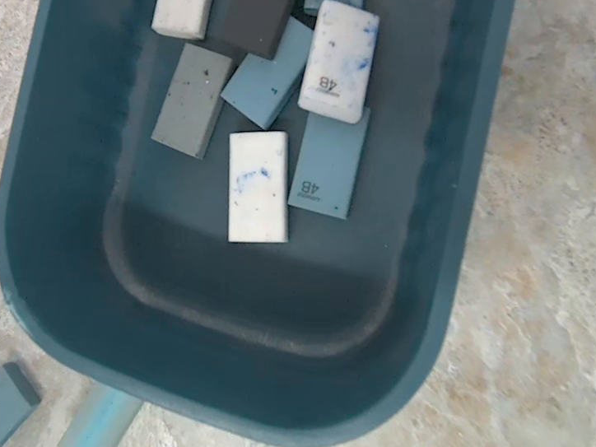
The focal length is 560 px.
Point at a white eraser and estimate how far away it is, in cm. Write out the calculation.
Location: (335, 82)
Edges: (328, 116), (353, 7)
Size in pixels = √((353 - 328)² + (116 - 7)²) = 112 px
Physical size ≈ 4.6 cm
Depth = focal length × physical size / size in pixels = 560 × 4.6 / 112 = 23.0 cm
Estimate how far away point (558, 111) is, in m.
0.219
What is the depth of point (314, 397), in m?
0.192
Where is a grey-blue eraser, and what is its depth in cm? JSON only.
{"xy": [6, 402], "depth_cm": 26.3}
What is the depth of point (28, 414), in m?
0.266
